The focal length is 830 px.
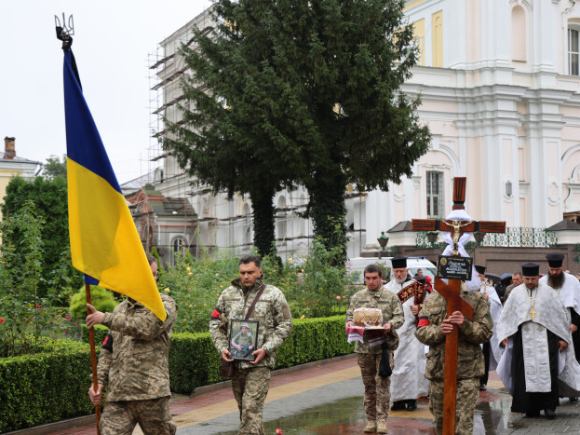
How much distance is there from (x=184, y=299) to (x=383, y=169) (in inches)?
450

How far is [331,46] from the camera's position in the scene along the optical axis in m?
23.7

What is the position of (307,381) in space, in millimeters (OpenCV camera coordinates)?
(298, 2762, 13948)

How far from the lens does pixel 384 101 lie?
929 inches

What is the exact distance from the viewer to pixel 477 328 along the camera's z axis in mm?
7734

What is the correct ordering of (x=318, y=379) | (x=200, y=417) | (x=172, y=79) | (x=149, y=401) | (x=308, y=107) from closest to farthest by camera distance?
1. (x=149, y=401)
2. (x=200, y=417)
3. (x=318, y=379)
4. (x=308, y=107)
5. (x=172, y=79)

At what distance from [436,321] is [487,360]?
5.20 metres

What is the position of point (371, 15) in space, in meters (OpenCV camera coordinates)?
(2.38, -5.88, 24.08)

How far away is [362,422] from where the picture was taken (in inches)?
402

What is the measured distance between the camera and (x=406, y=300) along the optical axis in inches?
409

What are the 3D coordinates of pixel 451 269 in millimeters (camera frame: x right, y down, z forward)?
(1422, 460, 7317)

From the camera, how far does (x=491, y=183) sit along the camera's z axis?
122 feet

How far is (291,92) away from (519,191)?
61.0ft

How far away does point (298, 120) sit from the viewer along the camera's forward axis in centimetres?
2322

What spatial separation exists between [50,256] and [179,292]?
57.4ft

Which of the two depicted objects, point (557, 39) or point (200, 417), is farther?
point (557, 39)

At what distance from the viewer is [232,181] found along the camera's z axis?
2591 cm

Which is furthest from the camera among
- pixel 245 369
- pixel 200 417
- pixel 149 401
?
pixel 200 417

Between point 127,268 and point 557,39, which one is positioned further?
point 557,39

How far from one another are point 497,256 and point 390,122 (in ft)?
35.5

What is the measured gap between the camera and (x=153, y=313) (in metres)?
6.73

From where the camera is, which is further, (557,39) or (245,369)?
(557,39)

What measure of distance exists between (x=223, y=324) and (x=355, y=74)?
1620cm
